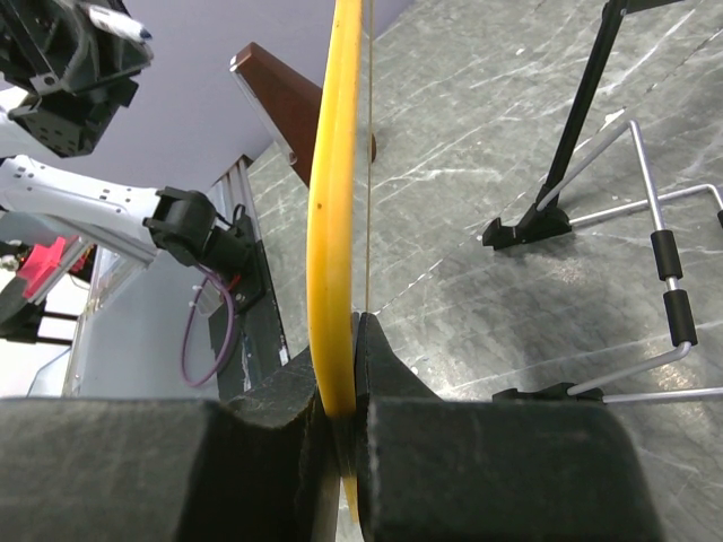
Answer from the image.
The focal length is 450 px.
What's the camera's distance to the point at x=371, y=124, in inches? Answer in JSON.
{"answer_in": 25.7}
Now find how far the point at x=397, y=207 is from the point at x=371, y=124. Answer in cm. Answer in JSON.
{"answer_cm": 18.6}
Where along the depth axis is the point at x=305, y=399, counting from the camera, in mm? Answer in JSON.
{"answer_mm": 78}
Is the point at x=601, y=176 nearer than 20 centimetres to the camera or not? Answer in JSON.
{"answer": false}
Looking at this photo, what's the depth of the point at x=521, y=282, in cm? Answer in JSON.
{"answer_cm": 38.4}
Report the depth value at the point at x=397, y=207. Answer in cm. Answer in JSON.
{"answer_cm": 53.2}
